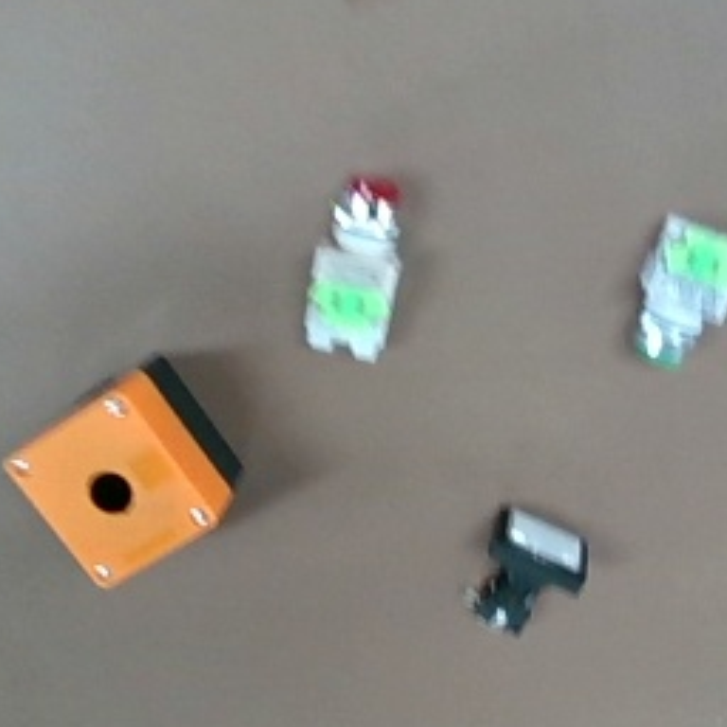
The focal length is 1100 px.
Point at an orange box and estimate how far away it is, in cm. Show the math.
Position in the image: (117, 475)
Endpoints: (55, 531), (210, 421)
Size in pixels = sqrt((210 - 55)**2 + (531 - 421)**2) = 190 px
Actual size ~ 9.0 cm
Distance = focal length * actual size / size in pixels = 1100 * 9.0 / 190 = 52.1 cm
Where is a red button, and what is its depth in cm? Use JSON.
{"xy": [356, 274], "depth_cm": 51.0}
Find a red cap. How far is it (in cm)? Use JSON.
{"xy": [376, 191], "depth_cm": 50.7}
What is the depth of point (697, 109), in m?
0.503
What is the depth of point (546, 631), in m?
0.589
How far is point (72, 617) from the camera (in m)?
0.603
